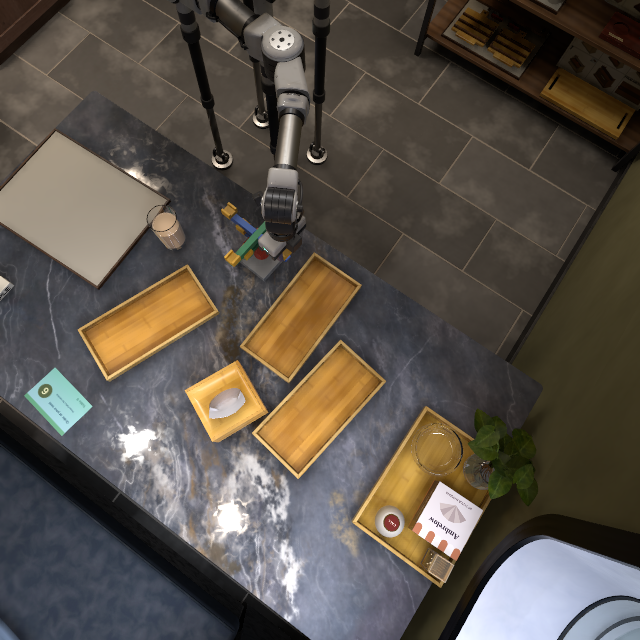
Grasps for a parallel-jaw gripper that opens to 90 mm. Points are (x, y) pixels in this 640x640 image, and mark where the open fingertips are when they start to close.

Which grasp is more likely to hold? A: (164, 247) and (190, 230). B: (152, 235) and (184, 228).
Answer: B

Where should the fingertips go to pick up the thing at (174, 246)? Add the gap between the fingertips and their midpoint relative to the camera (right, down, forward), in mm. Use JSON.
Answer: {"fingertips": [[155, 240], [184, 225]], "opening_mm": 84, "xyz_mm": [-387, -224, 1274]}

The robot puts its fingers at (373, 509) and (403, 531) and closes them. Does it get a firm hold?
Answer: No

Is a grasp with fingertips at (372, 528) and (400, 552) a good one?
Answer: No

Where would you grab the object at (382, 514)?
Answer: [[381, 538], [396, 503]]

